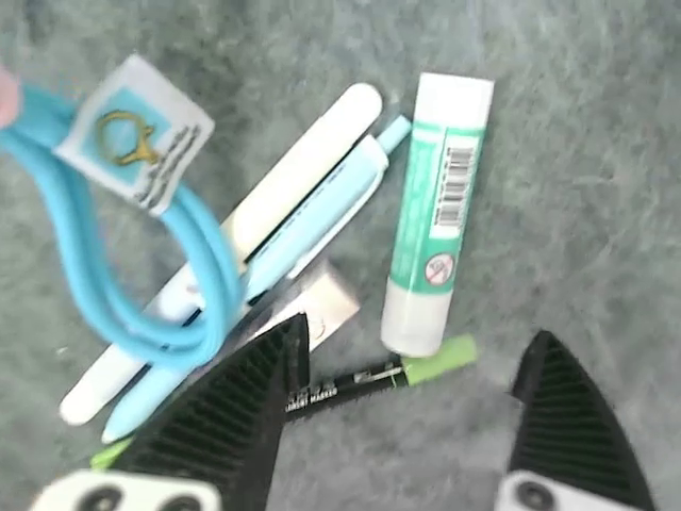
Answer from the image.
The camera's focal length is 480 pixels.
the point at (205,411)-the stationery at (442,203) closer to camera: point at (205,411)
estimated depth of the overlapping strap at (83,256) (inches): 5.1
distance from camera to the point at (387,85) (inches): 5.6
